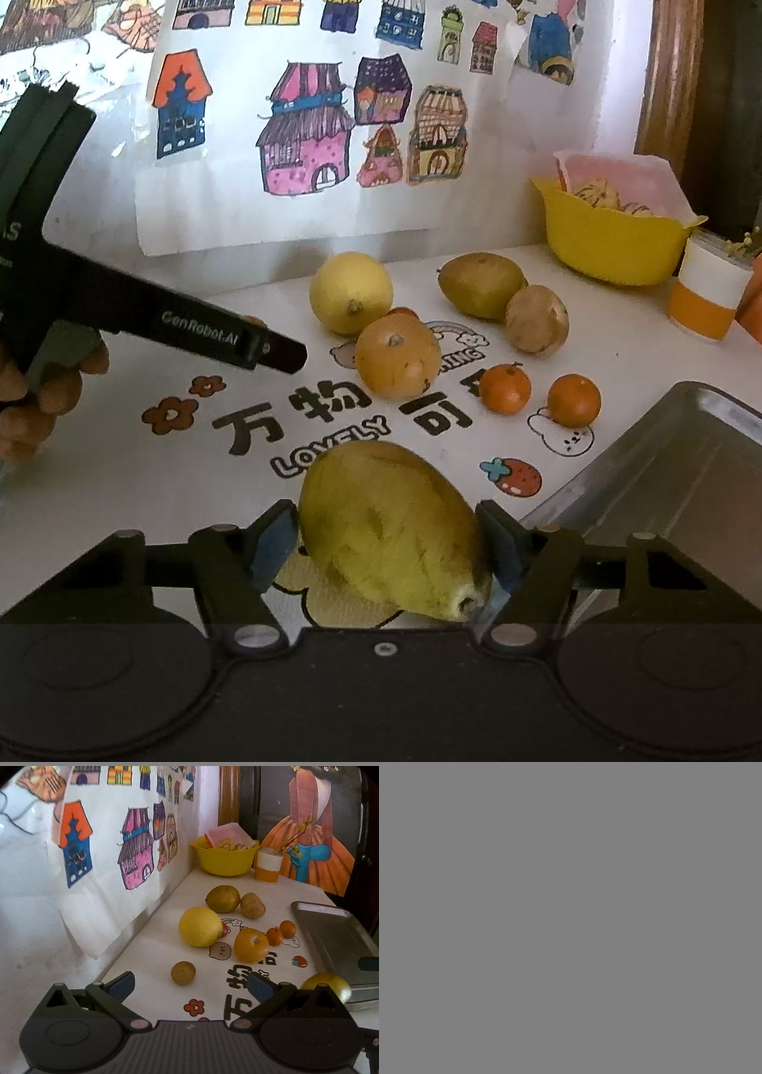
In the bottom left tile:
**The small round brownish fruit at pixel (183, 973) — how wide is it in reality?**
0.028 metres.

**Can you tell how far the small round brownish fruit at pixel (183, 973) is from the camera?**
0.190 metres.

